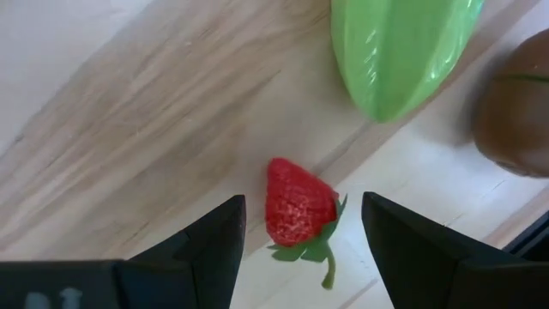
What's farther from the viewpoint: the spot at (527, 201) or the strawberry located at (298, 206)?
the spot at (527, 201)
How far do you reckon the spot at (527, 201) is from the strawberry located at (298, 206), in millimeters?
170 millimeters
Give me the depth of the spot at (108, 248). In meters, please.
0.12 meters
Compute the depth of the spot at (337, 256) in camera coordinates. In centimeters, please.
15 centimeters
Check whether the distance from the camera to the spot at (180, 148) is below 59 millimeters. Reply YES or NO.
NO
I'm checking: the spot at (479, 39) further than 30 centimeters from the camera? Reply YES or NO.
NO
